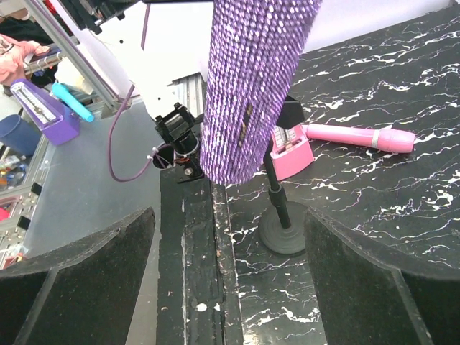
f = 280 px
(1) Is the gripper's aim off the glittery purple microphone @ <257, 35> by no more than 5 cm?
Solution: nope
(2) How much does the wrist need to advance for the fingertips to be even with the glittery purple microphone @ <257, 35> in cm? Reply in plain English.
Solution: 1.9 cm forward.
